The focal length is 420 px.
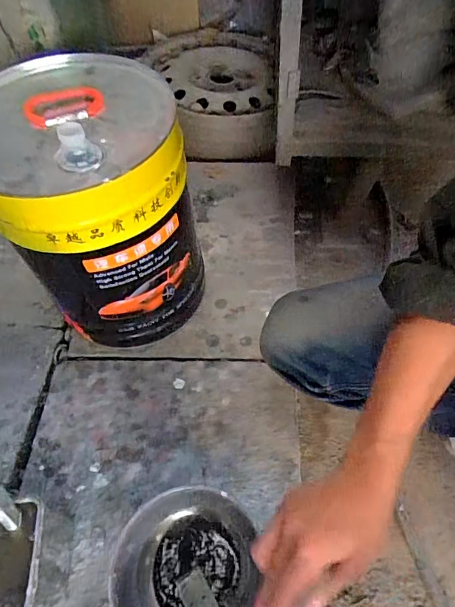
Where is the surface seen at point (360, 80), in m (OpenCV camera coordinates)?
(0.240, -0.397, 0.746)

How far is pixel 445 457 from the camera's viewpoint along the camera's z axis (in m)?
0.619

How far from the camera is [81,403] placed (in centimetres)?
65.7

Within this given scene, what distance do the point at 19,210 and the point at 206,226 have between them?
43.8 centimetres

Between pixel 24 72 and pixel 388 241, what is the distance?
0.693m

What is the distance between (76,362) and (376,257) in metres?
0.609

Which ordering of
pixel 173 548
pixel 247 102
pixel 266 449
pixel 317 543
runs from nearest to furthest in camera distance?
pixel 317 543 < pixel 173 548 < pixel 266 449 < pixel 247 102

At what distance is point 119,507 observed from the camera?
55.8 centimetres

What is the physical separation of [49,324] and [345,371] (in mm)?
528

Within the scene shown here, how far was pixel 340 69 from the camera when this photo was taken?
2.748ft

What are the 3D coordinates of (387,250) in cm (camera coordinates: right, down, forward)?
(33.6, -11.0, 85.3)

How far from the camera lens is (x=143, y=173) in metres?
0.473

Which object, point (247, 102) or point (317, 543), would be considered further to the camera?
point (247, 102)

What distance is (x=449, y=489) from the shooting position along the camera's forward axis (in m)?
0.602

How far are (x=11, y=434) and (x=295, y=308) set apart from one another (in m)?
0.475

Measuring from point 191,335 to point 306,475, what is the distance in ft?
0.957

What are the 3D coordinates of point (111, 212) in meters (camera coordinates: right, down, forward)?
(-0.127, -0.100, 0.477)

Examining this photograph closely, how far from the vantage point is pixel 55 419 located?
641 millimetres

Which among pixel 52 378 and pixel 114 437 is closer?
pixel 114 437

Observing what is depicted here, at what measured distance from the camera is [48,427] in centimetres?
63.4

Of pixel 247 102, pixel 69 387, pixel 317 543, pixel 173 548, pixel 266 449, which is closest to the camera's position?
pixel 317 543

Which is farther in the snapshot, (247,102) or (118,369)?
(247,102)

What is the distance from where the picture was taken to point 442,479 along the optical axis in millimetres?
610
